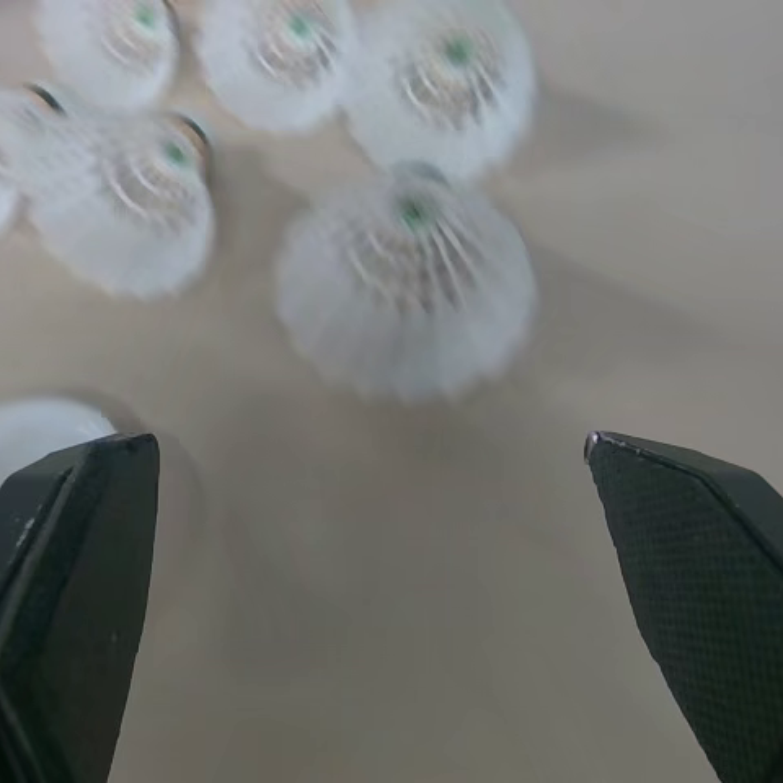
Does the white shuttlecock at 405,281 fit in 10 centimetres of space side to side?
Yes

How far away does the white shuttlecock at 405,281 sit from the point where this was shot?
That's 7.8 inches.

